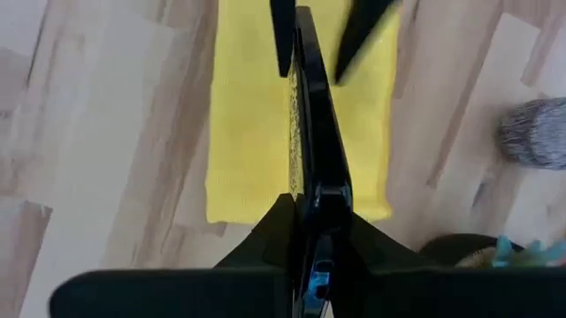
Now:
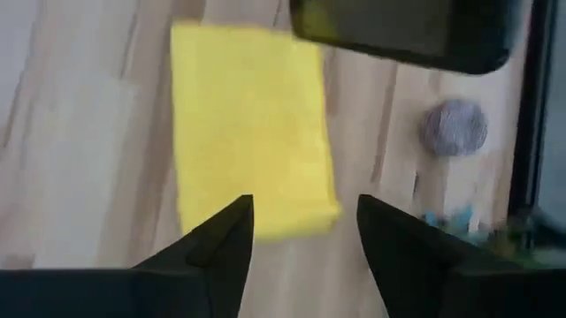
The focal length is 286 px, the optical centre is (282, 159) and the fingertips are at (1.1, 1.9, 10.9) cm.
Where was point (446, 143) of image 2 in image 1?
[533, 152]
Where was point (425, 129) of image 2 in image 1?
[507, 131]
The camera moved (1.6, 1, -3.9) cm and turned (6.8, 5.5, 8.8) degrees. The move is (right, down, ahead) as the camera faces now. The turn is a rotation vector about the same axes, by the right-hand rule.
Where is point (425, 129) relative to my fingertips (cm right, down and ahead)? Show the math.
In image 1: (507, 131)
Lens distortion: small
Corrected for the turn = (507, 131) rotated by (-6.8, -5.5, -8.8) degrees = (460, 136)
Disparity in x = 460 - 425 = 35 px
Pixels from centre = 460 - 282 = 178 px
Depth = (focal length * move right - pixels from centre * move ahead) / disparity = (286 * 1.6 - 178 * (-3.9)) / 35 = (457.6 - (-694.2)) / 35 = 1151.8 / 35 = 32.9 cm
Right of the camera ~ 16.6 cm
Down from the camera ~ -3.5 cm
Offset = (right, down, depth) - fingertips = (16.6, -3.5, 32.9) - (1.1, 1.9, 10.9) = (15.5, -5.4, 22.0) cm
Between the fingers? no
